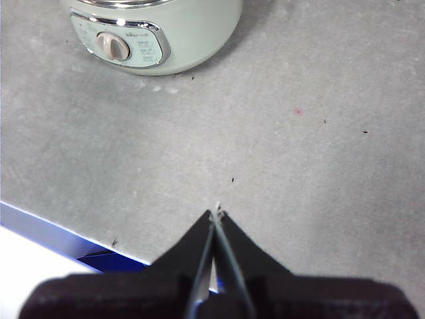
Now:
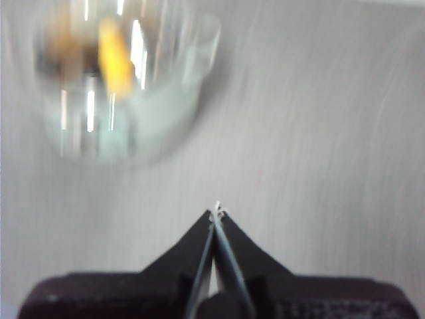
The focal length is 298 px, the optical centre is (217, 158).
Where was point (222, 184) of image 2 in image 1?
[259, 115]
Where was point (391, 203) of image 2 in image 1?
out of view
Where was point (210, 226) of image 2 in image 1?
on the gripper
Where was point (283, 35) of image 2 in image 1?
out of view
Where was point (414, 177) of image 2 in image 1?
out of view
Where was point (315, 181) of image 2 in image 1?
[363, 120]
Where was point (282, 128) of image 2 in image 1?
[333, 57]
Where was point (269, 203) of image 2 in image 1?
[308, 139]
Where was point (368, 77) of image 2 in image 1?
out of view
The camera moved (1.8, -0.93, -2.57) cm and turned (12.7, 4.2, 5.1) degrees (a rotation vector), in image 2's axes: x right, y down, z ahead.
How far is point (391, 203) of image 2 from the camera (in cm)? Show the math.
Match in image 1: out of view, so can't triangulate
Estimated depth ≈ 42.1 cm
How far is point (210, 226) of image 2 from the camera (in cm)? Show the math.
Match in image 1: it moves with the camera, so can't triangulate
Estimated depth ≈ 11.2 cm
